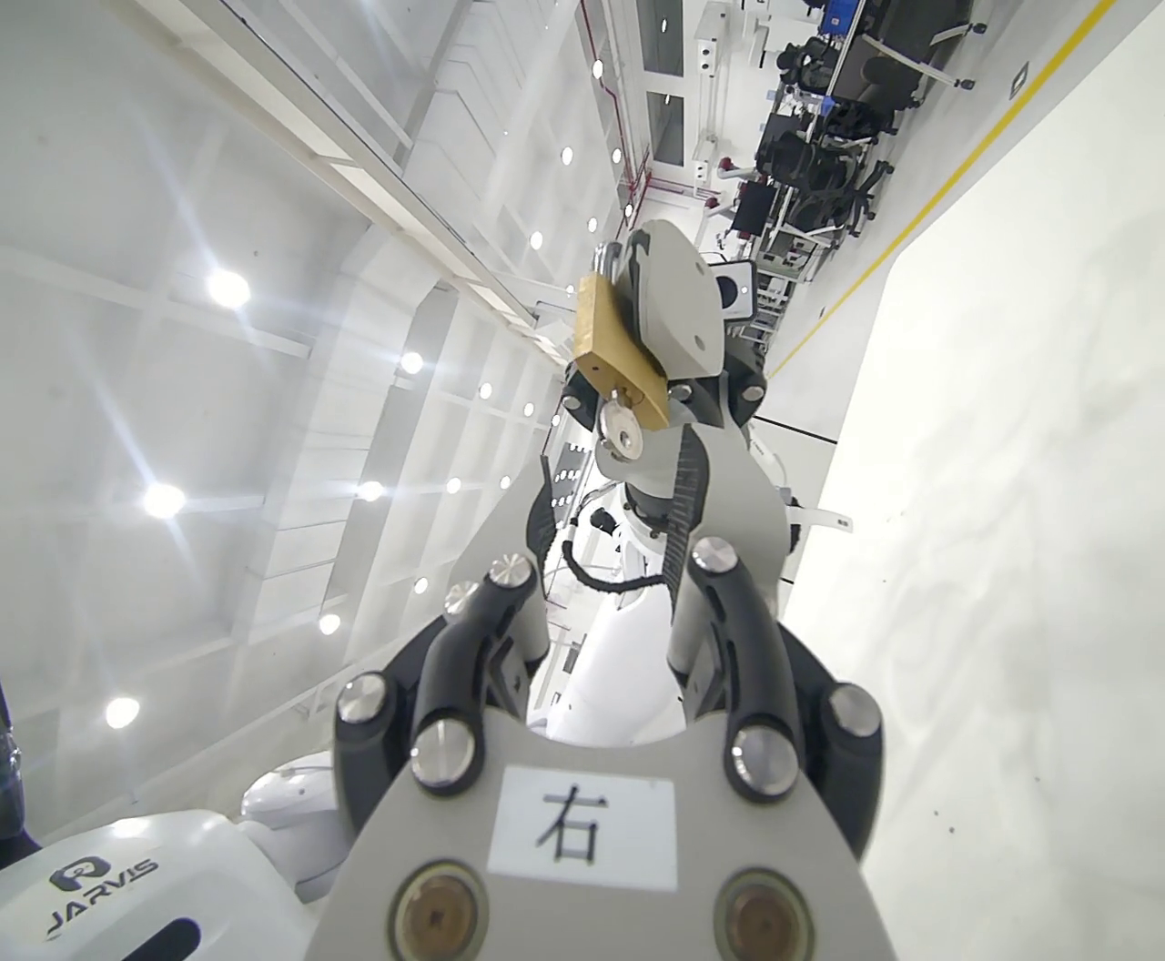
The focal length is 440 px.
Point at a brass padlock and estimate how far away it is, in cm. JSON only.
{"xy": [615, 338], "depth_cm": 17.1}
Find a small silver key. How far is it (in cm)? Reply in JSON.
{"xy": [623, 436], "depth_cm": 17.5}
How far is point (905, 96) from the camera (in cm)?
329.2
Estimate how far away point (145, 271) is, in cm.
248.0
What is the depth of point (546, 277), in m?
6.074
